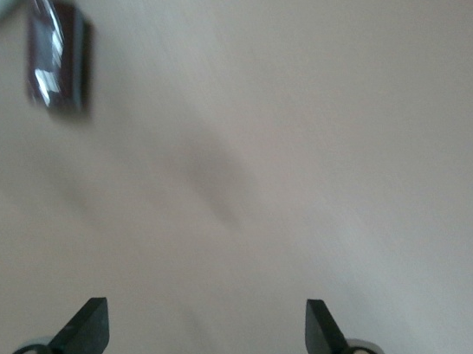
Query: How far are the tips of the gripper jaws from the brown capacitor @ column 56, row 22 (cm)?
Result: Roughly 18.9 centimeters
